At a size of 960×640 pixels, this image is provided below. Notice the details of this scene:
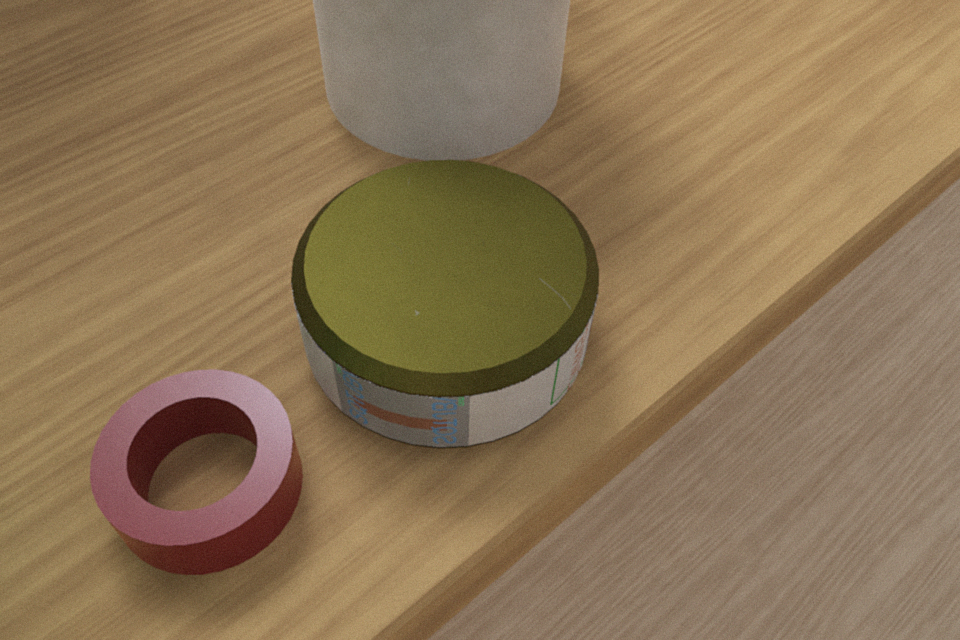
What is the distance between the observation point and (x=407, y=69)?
0.910ft

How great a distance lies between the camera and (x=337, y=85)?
0.996 feet

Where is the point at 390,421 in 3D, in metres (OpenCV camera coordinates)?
(-0.024, 0.027, 0.226)

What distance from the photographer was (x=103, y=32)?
1.143 feet

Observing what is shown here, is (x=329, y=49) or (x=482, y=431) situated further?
(x=329, y=49)

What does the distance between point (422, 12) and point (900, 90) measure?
0.658 ft

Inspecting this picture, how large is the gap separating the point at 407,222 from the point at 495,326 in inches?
1.72

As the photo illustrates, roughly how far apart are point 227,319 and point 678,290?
14.2cm

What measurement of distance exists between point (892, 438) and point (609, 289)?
957 millimetres

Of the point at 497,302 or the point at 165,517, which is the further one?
the point at 497,302

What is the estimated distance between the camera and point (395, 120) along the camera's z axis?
296mm

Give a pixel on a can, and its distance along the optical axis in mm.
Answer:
[445,302], 224 mm

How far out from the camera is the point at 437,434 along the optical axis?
0.23 metres

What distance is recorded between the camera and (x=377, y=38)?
272 mm

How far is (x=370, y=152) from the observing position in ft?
1.01

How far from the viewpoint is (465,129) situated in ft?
0.97

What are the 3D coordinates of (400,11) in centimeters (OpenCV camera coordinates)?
(-2.4, -9.4, 26.1)

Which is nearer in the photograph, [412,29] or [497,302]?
[497,302]
